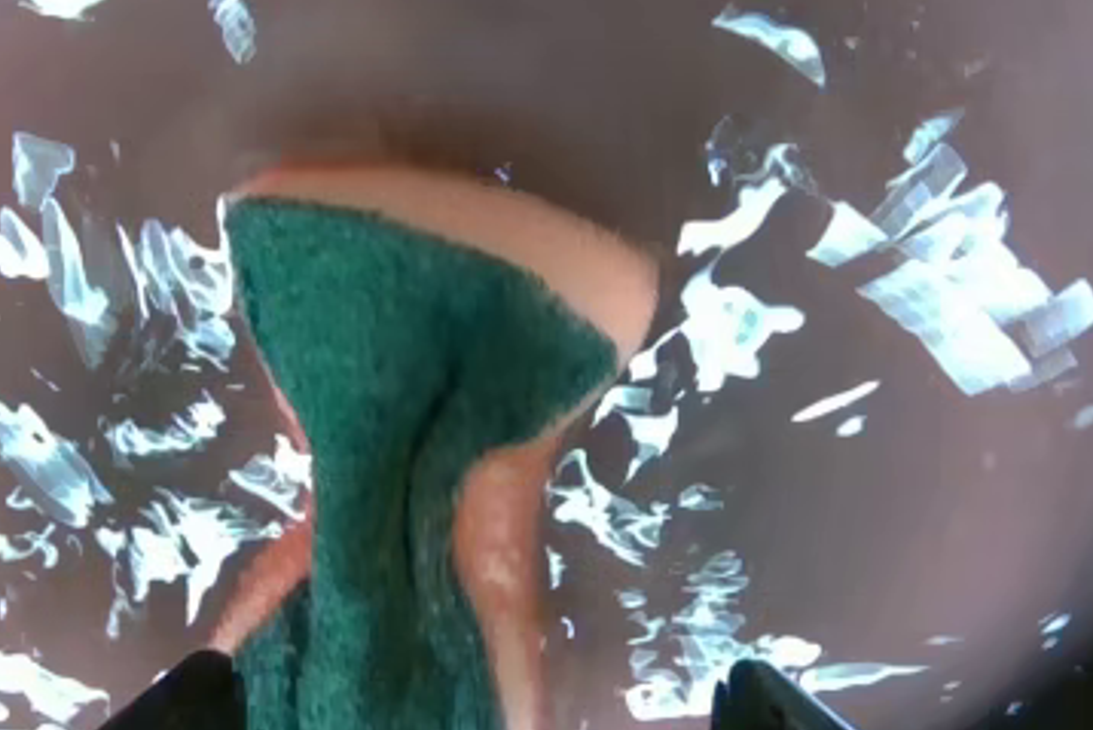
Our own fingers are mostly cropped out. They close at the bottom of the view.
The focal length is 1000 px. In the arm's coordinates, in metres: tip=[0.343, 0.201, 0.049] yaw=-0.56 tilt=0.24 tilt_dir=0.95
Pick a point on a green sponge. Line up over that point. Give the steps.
Green sponge: pixel (432, 355)
Where the gripper would land: (467, 583)
Offset right in the picture ≈ -0.004 m
Offset up in the picture ≈ 0.029 m
Picture right, in the arm's axes = (cos(yaw), sin(yaw)) = (cos(-0.56), sin(-0.56)) = (0.847, -0.531)
Picture up, in the arm's axes = (-sin(yaw), cos(yaw)) = (0.531, 0.847)
Move = offset right × picture right + offset up × picture up = -0.004 × (0.847, -0.531) + 0.029 × (0.531, 0.847) = (0.012, 0.027) m
Target = tip + move = (0.343, 0.201) + (0.012, 0.027) = (0.355, 0.228) m
Distance to move = √(0.012² + 0.027²) = 0.030 m
Already lined up (within 0.02 m)? 0.030 ≥ 0.02, so no
